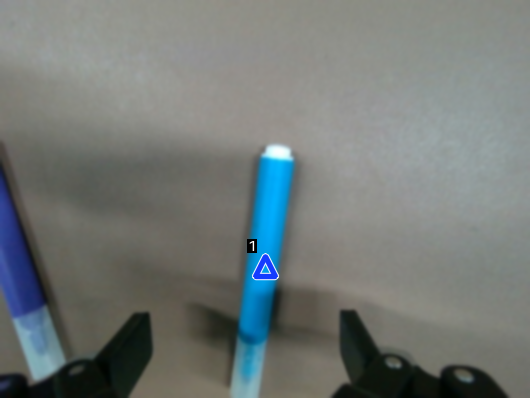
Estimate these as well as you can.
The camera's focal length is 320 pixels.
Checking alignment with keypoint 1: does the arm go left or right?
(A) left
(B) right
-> (B)
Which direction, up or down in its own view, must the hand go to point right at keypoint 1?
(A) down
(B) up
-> (B)
